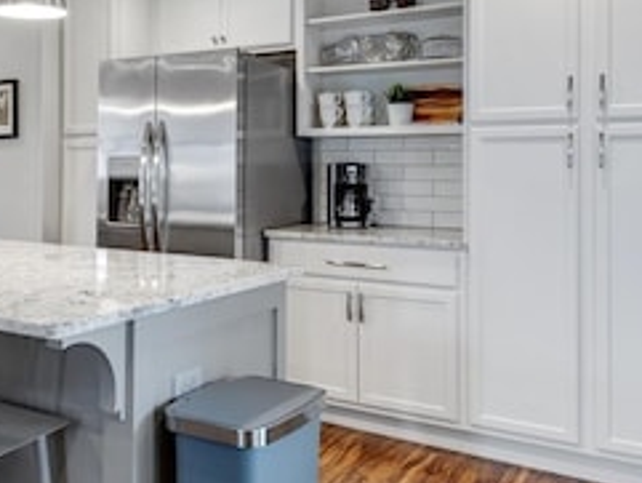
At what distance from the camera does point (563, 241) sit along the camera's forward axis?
363 cm

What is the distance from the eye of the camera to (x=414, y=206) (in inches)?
176

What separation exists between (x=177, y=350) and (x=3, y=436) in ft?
1.54

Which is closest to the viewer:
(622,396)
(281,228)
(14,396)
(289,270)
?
(14,396)

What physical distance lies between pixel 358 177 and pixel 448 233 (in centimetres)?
61

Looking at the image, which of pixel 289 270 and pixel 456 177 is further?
pixel 456 177

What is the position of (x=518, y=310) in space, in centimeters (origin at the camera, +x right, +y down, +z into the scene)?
(77, 27, 372)

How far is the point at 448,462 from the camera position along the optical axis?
12.6ft

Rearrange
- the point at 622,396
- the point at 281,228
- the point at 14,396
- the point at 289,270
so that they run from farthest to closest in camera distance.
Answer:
the point at 281,228 → the point at 622,396 → the point at 289,270 → the point at 14,396

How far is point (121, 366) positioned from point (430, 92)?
2721 mm

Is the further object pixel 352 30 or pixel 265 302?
pixel 352 30

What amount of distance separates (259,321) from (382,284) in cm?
150

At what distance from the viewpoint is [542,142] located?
364 centimetres

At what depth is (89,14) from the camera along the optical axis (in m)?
4.66

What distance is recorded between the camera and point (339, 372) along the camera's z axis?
410 centimetres

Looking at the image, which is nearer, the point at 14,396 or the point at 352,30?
the point at 14,396

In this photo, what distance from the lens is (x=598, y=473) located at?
3.71m

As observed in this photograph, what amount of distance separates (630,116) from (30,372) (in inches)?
97.3

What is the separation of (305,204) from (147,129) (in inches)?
37.0

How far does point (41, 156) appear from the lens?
188 inches

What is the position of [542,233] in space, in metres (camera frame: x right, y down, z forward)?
(0.86, -0.04, 3.66)

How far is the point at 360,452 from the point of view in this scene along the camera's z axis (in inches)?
153

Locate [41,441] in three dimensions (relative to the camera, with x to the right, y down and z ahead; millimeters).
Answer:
(-681, 487, 2005)
